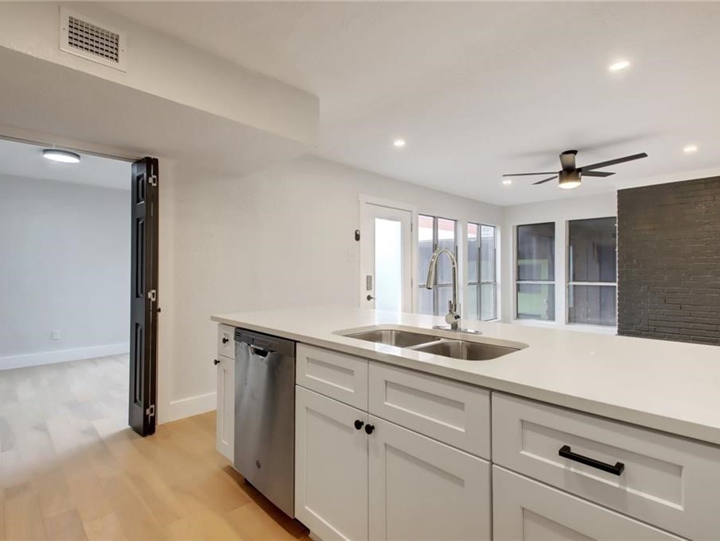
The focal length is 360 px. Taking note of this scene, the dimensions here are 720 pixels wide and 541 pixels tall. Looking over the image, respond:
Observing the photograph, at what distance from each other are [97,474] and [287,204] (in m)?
2.56

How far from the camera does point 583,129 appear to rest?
9.93 ft

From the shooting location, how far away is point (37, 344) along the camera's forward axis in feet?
15.4

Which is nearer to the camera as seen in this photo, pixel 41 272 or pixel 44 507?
pixel 44 507

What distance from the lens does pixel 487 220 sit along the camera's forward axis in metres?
6.48

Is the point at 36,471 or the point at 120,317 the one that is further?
the point at 120,317

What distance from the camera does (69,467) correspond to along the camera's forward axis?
2.23 m

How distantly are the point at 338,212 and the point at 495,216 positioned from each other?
149 inches

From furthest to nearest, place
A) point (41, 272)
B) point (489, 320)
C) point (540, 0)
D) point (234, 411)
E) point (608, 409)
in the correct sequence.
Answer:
point (489, 320) → point (41, 272) → point (234, 411) → point (540, 0) → point (608, 409)

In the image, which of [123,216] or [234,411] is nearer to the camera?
[234,411]

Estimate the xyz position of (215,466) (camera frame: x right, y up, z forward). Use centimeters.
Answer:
(-88, -120, 223)

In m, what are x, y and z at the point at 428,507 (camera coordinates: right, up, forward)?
(0.22, -0.74, 1.12)

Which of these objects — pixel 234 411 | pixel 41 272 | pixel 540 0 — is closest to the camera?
pixel 540 0

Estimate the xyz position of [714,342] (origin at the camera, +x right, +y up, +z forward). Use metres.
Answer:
(4.24, -0.86, 4.19)

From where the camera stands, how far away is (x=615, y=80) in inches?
88.6

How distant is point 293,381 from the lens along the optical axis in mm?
1647

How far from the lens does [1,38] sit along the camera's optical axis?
1.45 metres

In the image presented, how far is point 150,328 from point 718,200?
617 cm

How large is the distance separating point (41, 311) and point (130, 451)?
3.51m

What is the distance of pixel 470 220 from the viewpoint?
613 centimetres

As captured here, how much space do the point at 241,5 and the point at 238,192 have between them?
1871 mm

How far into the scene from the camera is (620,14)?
5.50 ft

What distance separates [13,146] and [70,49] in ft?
8.88
